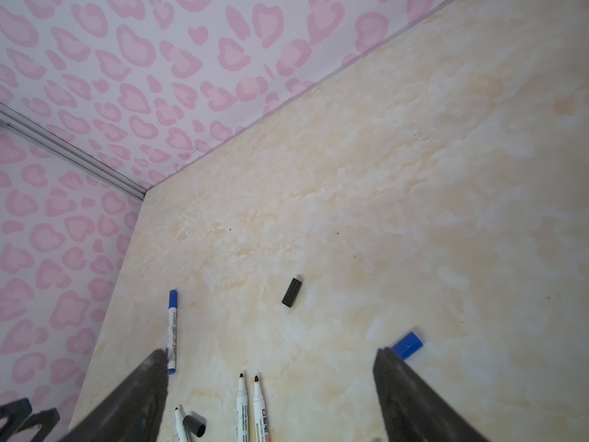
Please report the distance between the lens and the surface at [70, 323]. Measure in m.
0.584 m

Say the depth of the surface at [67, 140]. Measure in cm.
63.6 cm

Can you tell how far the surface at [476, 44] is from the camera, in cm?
34.6 cm

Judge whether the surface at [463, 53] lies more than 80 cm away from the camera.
no

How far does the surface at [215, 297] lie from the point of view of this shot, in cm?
40.6 cm

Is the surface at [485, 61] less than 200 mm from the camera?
no

